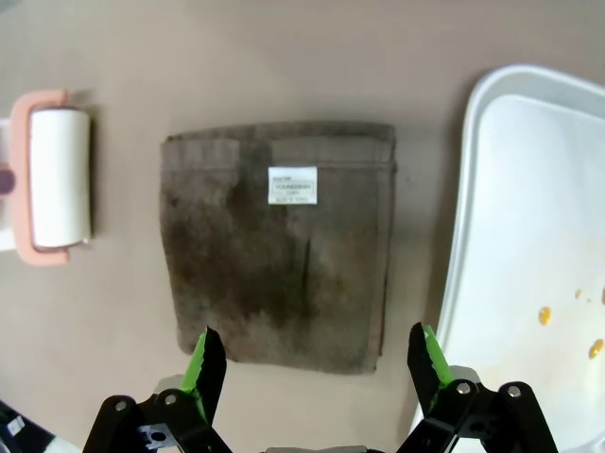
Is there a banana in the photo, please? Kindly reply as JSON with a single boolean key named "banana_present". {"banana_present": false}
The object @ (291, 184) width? Edge to edge, the object @ (291, 184) spans 3.1 centimeters.
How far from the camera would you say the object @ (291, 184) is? Measured from the camera, the object @ (291, 184) is 21.4 centimeters away.
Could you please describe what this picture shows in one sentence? A folded, stained grey-brown cloth with a white label lies on a beige surface between a white roller with a pink frame and a white tray with some orange spots, with black and green gripper fingers at the bottom edge.
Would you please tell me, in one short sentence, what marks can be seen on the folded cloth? The cloth has dark, blotchy patches that look like stains.
